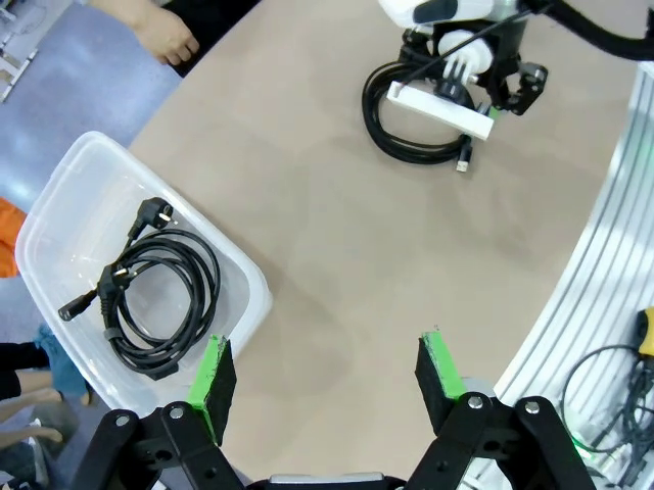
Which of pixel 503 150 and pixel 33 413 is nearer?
pixel 503 150

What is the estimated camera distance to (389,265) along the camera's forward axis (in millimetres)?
415

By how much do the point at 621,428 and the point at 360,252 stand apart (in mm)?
549

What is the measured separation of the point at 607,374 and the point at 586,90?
1.513 feet

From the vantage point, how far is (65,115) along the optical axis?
1.698m

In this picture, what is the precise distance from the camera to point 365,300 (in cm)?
41.2

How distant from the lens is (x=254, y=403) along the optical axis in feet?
1.334

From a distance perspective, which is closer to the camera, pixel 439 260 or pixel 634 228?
pixel 439 260

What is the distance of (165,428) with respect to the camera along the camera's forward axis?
0.295 ft

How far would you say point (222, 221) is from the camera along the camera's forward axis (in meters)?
0.453

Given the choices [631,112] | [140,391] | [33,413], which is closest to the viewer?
[140,391]

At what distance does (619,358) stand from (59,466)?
226.2 centimetres

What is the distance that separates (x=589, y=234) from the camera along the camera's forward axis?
522 mm

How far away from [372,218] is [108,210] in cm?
36.8

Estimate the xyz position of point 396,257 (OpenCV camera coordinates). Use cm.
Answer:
(8.1, 0.7, 41.6)

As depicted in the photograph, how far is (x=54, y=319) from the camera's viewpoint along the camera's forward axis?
34.2 cm

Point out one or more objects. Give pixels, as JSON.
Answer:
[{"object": "clear plastic bin", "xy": [61, 188]}]

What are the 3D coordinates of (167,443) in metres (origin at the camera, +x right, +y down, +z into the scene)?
(-0.045, 0.054, 0.088)
